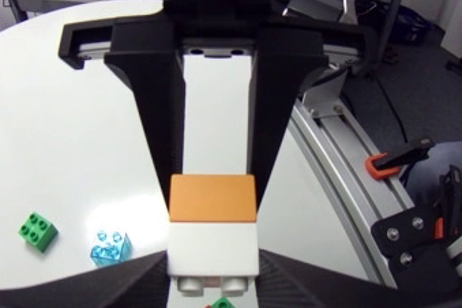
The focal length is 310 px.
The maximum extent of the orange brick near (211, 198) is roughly 0.03 metres.
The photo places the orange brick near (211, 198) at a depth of 0.11 metres.
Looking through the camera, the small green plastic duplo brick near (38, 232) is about 0.29 metres away.
